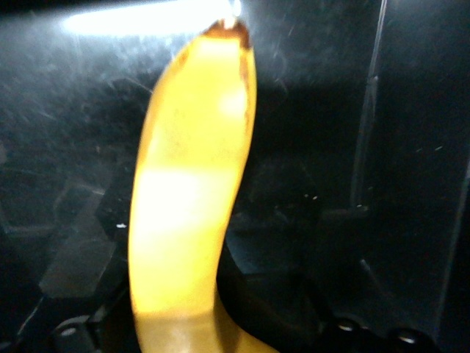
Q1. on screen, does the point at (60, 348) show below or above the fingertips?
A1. below

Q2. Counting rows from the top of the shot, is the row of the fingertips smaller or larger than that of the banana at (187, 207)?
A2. larger

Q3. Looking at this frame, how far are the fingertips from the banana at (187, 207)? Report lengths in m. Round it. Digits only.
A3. 0.08

